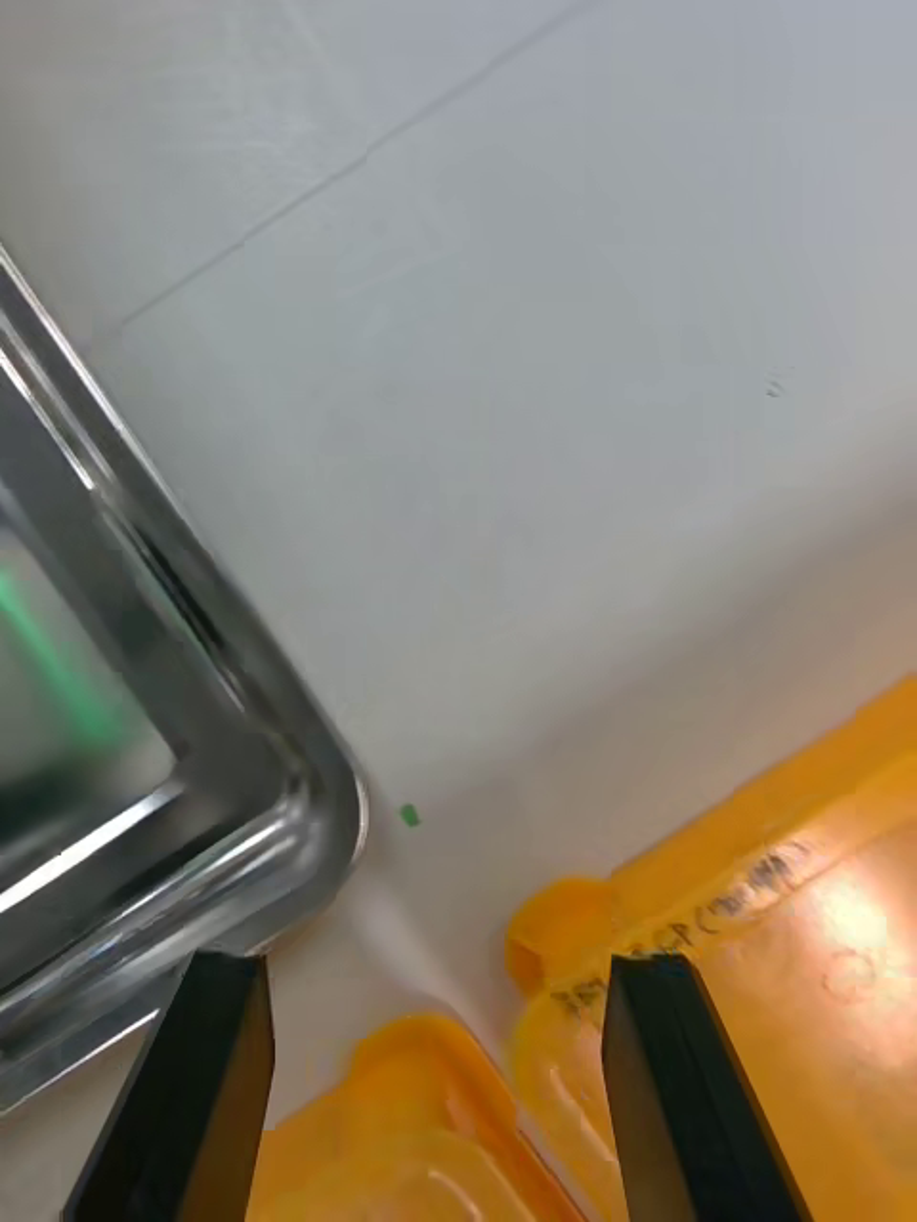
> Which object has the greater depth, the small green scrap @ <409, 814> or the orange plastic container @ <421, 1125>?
small green scrap
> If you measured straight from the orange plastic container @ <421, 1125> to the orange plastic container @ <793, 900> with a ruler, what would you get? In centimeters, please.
14.8
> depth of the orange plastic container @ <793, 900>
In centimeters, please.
26.4
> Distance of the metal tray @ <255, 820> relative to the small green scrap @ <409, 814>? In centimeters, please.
5.4
